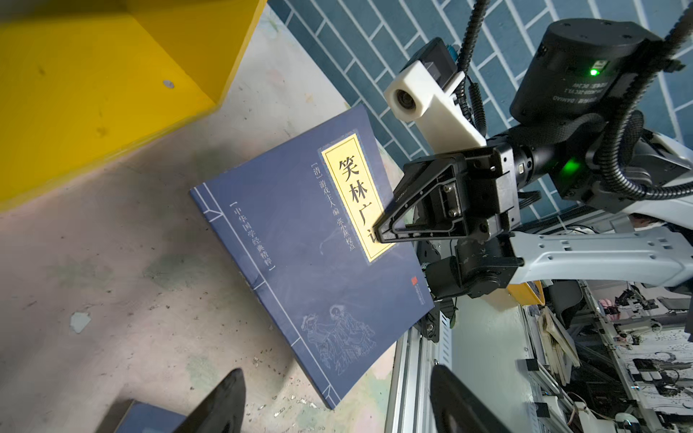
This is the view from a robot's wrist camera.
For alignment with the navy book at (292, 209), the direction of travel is left.
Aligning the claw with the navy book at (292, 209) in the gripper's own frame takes 2.9 cm left and 2.8 cm up.
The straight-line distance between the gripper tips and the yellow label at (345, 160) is 13.4 cm.
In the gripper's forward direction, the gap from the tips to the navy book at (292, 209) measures 9.7 cm.
